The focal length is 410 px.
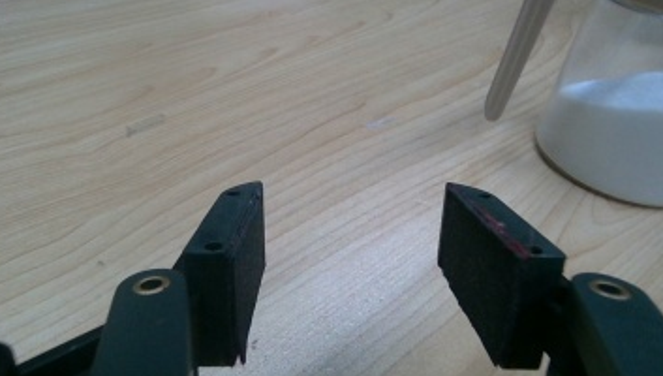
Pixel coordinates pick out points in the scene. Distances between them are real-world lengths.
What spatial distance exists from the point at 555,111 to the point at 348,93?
0.110 m

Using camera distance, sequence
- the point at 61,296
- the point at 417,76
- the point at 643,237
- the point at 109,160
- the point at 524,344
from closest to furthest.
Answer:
1. the point at 524,344
2. the point at 61,296
3. the point at 643,237
4. the point at 109,160
5. the point at 417,76

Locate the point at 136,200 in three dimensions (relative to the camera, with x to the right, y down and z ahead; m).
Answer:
(-0.085, 0.005, 0.174)

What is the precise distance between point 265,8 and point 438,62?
0.161 metres

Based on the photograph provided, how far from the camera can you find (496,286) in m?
0.077

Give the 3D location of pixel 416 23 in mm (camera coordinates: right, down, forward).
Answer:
(68, -133, 333)

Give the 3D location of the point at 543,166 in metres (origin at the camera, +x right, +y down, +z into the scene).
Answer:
(0.103, -0.011, 0.202)

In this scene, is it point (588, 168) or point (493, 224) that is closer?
point (493, 224)

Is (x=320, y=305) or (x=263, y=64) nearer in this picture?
(x=320, y=305)

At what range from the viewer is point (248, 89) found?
248mm

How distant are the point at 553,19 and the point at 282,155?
285mm

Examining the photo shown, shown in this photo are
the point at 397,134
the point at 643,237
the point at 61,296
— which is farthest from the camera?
the point at 397,134

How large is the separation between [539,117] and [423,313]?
0.152 meters

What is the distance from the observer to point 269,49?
289mm

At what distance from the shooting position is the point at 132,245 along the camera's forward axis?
156 millimetres

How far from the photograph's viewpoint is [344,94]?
0.247 meters

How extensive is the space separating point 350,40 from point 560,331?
27.3cm

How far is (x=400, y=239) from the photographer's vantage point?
0.538ft

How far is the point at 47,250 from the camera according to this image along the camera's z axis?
5.99 inches

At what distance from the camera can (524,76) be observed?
0.890ft

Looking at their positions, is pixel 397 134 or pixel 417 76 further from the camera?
pixel 417 76

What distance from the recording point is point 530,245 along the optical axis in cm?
7.3

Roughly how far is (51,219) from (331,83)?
16.7cm
